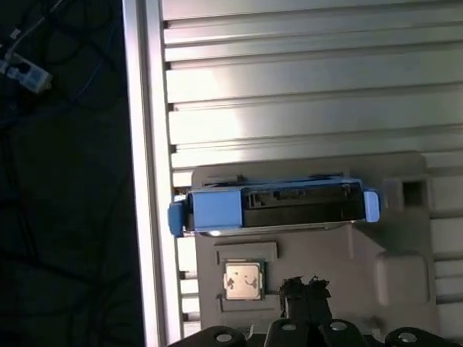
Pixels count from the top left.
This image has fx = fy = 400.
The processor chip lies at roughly 350 mm from the camera.
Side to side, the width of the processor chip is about 34 mm.
